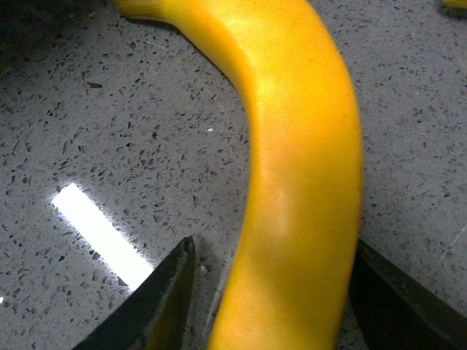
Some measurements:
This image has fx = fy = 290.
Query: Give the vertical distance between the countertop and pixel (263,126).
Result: Its height is 1.4 inches.
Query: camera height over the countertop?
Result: The camera is at 4.5 inches.
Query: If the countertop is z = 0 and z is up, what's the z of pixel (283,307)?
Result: Its height is 1.4 inches.
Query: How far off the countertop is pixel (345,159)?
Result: Its height is 1.5 inches.
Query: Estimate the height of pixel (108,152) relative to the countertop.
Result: It's 0.0 inches up.
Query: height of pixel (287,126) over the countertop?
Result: Its height is 1.5 inches.
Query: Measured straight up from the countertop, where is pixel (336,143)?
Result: It's 1.5 inches up.
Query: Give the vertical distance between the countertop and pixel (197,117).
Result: It's 0.0 inches up.
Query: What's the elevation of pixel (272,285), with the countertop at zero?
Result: Its height is 1.3 inches.
